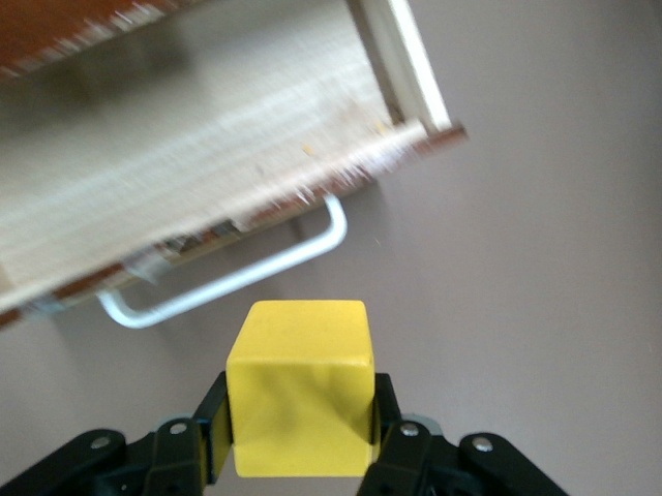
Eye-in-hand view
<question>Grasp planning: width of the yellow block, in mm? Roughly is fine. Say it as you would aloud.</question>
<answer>forty-eight millimetres</answer>
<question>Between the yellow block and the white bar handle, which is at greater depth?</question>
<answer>the white bar handle</answer>
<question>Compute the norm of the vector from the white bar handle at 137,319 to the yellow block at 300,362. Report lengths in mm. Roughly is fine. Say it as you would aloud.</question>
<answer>two hundred thirty-five millimetres</answer>
